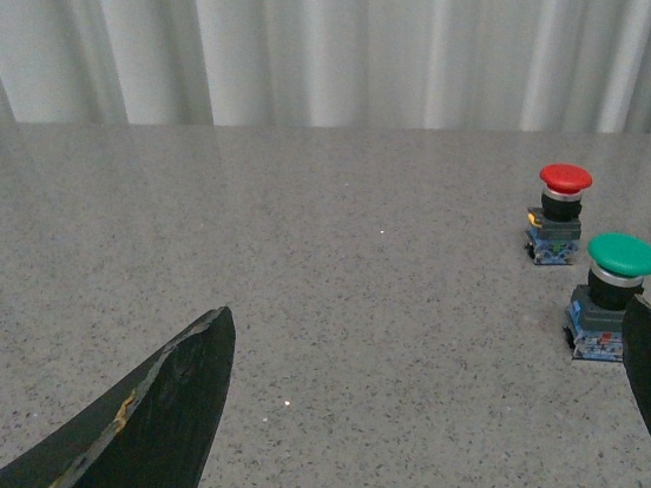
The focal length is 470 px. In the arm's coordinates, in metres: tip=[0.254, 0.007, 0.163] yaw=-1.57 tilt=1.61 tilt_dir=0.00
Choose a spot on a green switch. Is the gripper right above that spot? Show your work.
Green switch: pixel (622, 259)
Going straight down, the gripper lands: below the image
Gap right in the image ≈ 0.129 m
Gap up in the image ≈ 0.139 m
Image right, in the arm's axes = (cos(yaw), sin(yaw)) = (cos(-1.57), sin(-1.57)) = (0.001, -1.000)
Image up, in the arm's axes = (-sin(yaw), cos(yaw)) = (1.000, 0.001)
Move = gap right × image right + gap up × image up = 0.129 × (0.001, -1.000) + 0.139 × (1.000, 0.001) = (0.139, -0.129) m
Goal = tip + move = (0.254, 0.007) + (0.139, -0.129) = (0.393, -0.122) m
Distance to move = √(0.139² + (-0.129)²) = 0.190 m
Lined up (within 0.02 m)? 0.190 ≥ 0.02, so no
